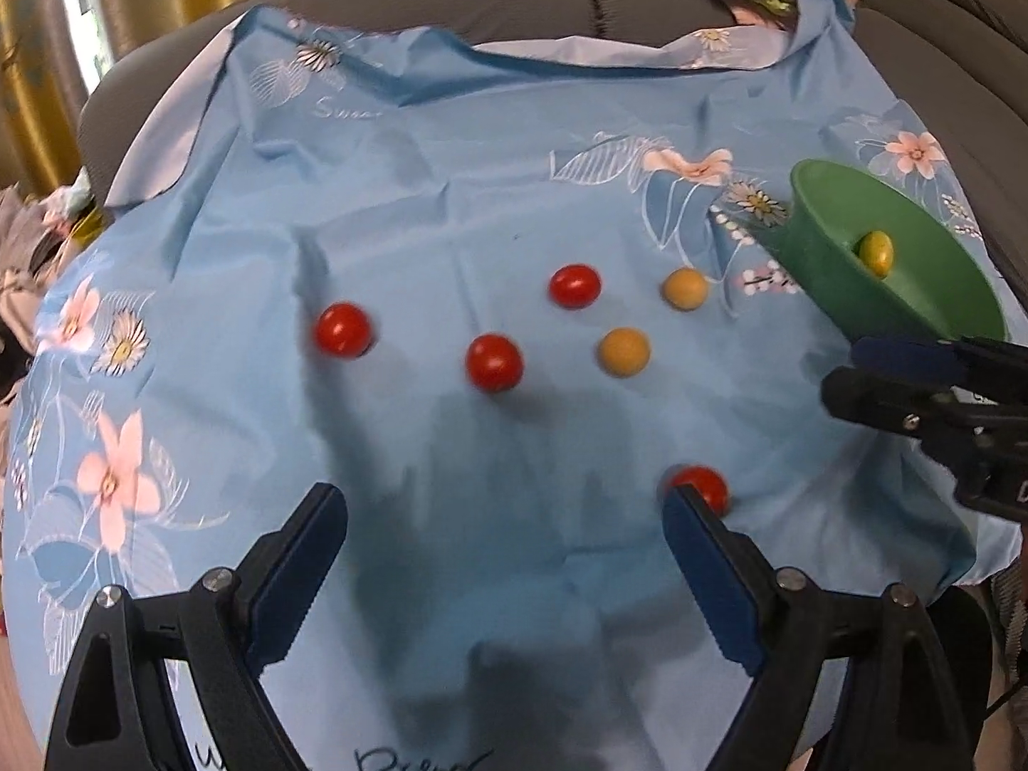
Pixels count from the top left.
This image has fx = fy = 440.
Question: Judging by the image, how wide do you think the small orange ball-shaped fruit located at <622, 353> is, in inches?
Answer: 1.1 inches

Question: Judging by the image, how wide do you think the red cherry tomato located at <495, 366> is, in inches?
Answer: 1.1 inches

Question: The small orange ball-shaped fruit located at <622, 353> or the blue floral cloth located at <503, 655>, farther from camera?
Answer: the small orange ball-shaped fruit

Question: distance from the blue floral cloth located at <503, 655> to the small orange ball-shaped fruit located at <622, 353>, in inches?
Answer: 5.9 inches

